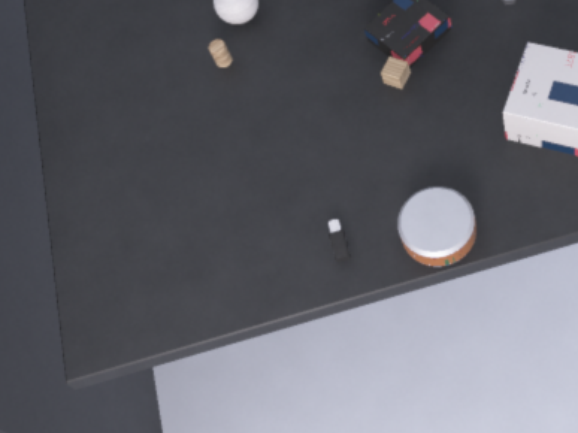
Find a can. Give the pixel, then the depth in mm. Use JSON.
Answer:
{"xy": [436, 226], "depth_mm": 1227}

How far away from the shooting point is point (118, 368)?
1286 mm

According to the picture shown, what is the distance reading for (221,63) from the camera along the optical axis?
141.3 centimetres

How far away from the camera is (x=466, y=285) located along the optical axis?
197.9 centimetres

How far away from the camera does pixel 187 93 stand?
4.655 feet

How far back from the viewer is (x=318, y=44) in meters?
1.404

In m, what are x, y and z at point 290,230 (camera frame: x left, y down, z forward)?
(-0.002, 0.016, 1.305)

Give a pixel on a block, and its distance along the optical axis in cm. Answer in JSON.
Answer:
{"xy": [395, 72], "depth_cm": 133.3}

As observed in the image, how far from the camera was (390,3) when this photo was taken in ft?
4.490

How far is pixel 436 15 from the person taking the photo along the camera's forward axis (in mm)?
1346

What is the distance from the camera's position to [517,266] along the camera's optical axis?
1.972m

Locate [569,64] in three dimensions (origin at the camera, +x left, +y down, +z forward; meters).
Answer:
(-0.314, -0.169, 1.238)

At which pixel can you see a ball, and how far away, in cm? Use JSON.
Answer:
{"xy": [236, 2], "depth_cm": 139.8}
